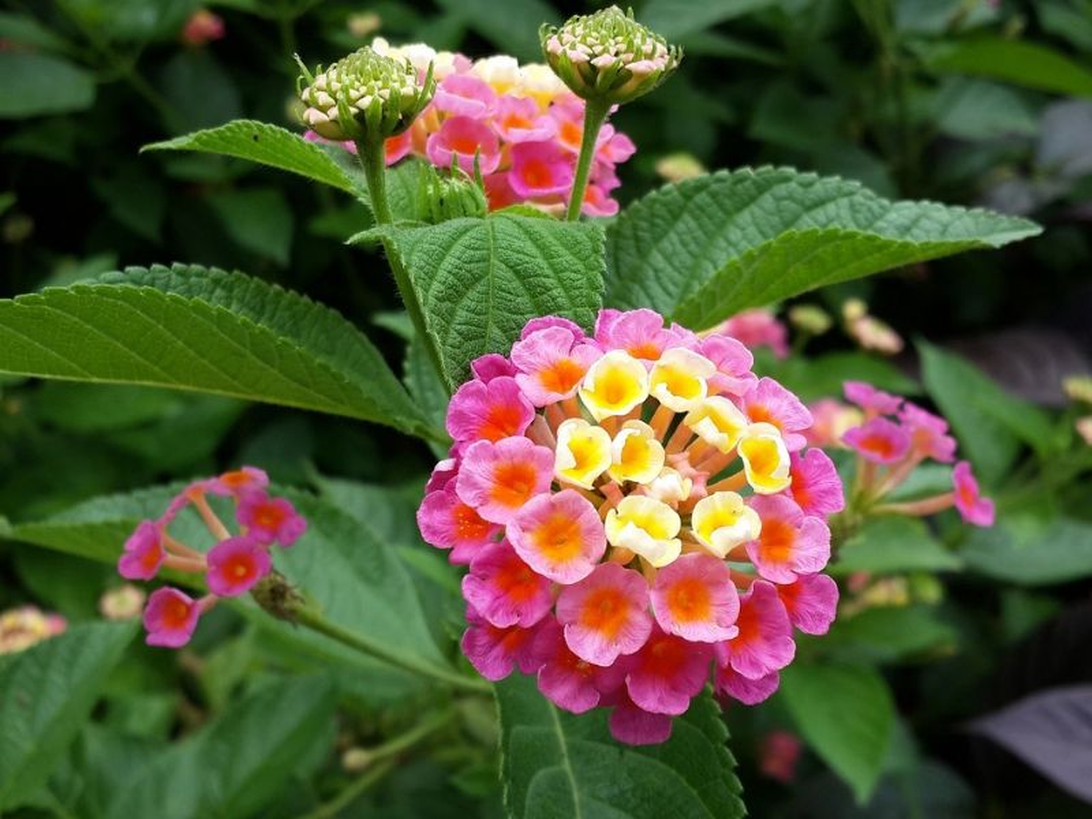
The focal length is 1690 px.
Can you tell how far the yellow lantana floret near x=644, y=528 is from the camera (m)? A rough figure will do.
=> Roughly 0.13m.
Can you tell how far the small pink flower cluster near x=635, y=519 is from the camera (m)? A rough figure will do.
=> Roughly 0.13m.
Can you tell how far the green flower bud near x=363, y=97 is from the camera (m)? A rough figure will do.
=> Roughly 0.14m.
